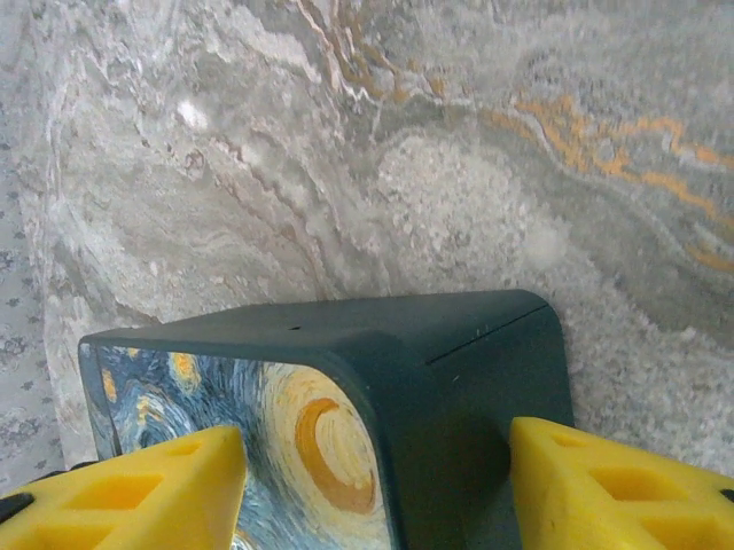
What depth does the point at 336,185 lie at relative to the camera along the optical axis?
0.174 meters

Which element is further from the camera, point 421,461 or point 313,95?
point 313,95

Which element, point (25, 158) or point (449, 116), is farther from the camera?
point (25, 158)

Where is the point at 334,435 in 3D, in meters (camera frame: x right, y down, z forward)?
(-0.006, 0.027, 0.076)

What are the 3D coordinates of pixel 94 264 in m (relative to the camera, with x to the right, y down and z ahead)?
(-0.237, -0.009, 0.383)

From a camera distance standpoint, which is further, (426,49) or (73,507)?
(426,49)

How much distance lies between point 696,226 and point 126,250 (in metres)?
0.342

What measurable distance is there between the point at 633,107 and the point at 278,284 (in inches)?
6.05

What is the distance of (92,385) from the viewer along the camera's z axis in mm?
161

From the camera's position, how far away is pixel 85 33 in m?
0.323

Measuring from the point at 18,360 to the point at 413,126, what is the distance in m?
0.682

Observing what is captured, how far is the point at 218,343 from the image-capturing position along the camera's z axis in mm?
102

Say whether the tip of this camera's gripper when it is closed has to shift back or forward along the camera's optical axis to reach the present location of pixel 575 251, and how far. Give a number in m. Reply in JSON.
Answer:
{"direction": "forward", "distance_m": 0.025}

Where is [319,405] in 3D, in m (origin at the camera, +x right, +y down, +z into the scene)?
(-0.009, 0.023, 0.077)

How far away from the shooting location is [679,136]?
10.0 cm

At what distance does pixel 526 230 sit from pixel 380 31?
0.276 feet

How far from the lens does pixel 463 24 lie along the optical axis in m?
0.130

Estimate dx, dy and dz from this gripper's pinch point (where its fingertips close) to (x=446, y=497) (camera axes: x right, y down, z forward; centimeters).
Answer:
(1.2, 0.3, -1.6)

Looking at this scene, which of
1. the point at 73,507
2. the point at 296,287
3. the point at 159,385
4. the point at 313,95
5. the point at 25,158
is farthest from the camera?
the point at 25,158

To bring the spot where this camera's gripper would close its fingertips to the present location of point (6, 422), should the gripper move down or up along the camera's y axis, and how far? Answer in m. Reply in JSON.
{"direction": "down", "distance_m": 0.161}

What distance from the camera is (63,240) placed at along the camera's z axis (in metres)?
0.432

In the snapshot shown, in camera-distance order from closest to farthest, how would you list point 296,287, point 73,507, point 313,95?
1. point 73,507
2. point 313,95
3. point 296,287

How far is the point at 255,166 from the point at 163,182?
9.9 cm

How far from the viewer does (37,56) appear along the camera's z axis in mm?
404

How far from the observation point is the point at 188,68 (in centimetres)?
23.5

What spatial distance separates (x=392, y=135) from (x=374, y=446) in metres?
0.112

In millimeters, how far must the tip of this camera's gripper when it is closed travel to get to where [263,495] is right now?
27
